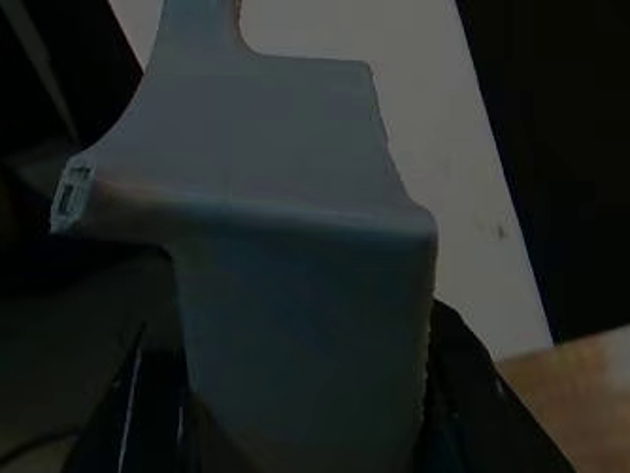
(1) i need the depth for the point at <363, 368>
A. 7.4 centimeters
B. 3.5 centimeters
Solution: A. 7.4 centimeters
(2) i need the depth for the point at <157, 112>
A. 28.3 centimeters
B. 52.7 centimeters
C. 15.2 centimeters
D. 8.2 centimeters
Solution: D. 8.2 centimeters
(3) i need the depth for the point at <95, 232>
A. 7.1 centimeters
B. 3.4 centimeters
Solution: A. 7.1 centimeters
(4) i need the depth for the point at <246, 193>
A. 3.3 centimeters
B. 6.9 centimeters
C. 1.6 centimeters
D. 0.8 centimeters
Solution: B. 6.9 centimeters
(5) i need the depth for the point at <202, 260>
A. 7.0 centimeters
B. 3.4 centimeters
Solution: A. 7.0 centimeters
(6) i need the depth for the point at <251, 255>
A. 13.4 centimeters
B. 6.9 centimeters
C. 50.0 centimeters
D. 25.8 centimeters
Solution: B. 6.9 centimeters
